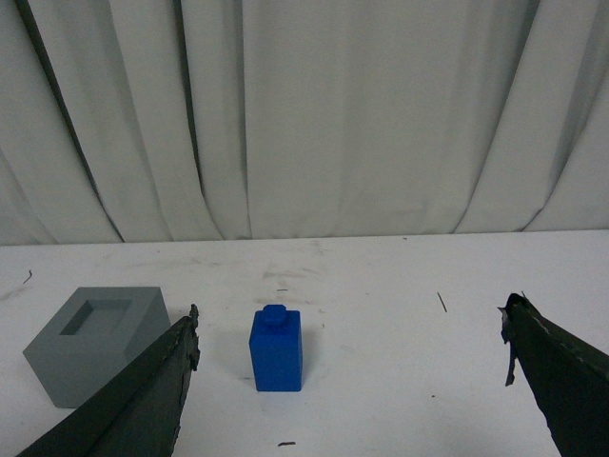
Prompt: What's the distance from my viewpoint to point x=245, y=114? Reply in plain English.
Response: 49 centimeters or so.

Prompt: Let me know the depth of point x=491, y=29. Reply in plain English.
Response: Estimated at 44 centimeters.

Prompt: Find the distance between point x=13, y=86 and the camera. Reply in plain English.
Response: I'd say 45 centimeters.

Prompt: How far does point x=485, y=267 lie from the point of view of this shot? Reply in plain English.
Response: I'd say 55 centimeters.

